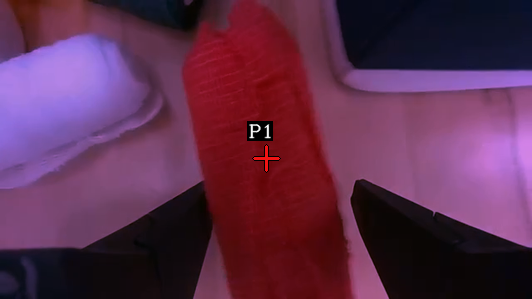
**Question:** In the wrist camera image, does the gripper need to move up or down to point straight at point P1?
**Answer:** up

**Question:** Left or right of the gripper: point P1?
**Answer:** left

